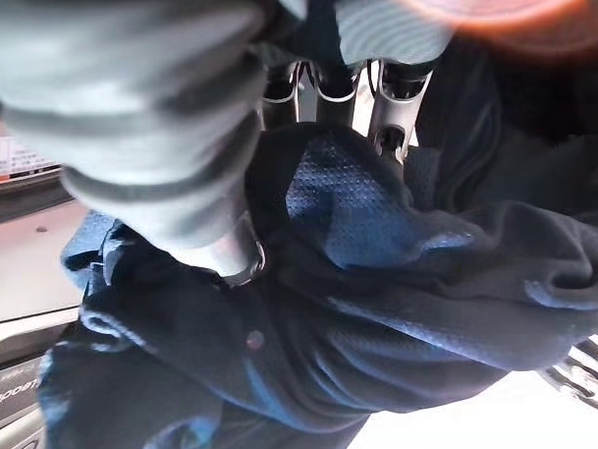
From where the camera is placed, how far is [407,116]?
93 mm

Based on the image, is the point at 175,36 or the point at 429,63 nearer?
the point at 175,36

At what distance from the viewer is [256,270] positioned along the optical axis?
0.272 ft

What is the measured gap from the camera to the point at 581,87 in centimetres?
14.3

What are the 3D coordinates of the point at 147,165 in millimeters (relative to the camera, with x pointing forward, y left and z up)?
(42, 21, 8)

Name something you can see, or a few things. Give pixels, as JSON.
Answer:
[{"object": "blue cloth", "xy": [383, 272]}]

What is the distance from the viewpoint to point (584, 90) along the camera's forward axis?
14.3 centimetres

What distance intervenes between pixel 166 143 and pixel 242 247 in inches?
1.29

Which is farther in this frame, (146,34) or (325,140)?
(325,140)

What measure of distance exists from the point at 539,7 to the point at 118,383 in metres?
0.192

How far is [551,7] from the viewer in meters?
0.124

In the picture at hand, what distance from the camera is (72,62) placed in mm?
31

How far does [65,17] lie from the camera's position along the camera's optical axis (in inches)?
1.10

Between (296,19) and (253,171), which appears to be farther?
(253,171)

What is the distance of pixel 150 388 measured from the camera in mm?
75

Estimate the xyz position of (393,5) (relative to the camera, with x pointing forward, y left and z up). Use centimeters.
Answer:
(5.3, -1.5, 3.6)

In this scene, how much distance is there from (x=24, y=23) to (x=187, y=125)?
0.055ft
